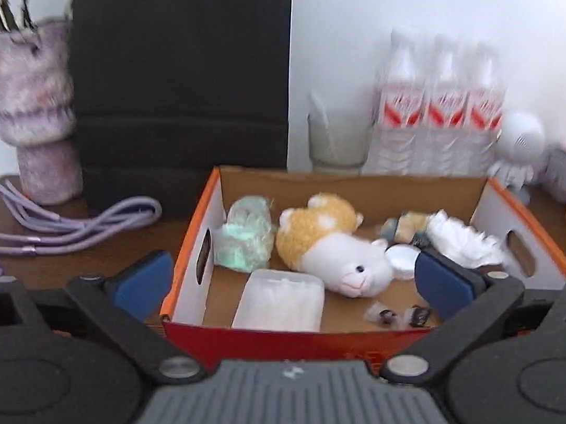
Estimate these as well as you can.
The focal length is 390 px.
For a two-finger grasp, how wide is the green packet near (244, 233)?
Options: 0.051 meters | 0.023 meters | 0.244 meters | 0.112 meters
0.051 meters
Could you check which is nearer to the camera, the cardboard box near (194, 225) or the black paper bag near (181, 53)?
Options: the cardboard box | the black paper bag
the cardboard box
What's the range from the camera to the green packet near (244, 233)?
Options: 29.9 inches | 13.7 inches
13.7 inches
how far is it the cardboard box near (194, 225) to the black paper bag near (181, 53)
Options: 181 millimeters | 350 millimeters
181 millimeters
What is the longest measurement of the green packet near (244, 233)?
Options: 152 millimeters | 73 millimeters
73 millimeters
